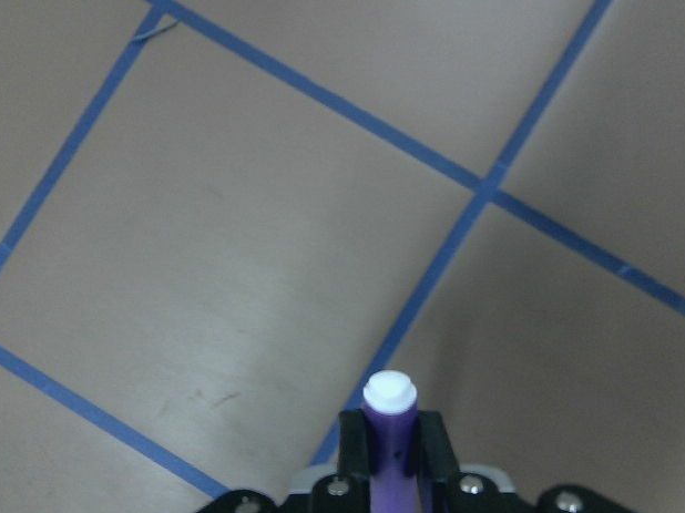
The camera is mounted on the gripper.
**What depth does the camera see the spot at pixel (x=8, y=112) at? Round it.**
Approximately 34 cm

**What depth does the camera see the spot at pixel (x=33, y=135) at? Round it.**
Approximately 34 cm

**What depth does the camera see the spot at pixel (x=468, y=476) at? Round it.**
Approximately 11 cm

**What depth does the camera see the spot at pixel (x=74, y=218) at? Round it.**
Approximately 34 cm

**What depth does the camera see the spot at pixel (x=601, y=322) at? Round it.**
Approximately 33 cm

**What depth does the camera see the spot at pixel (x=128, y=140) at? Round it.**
Approximately 34 cm

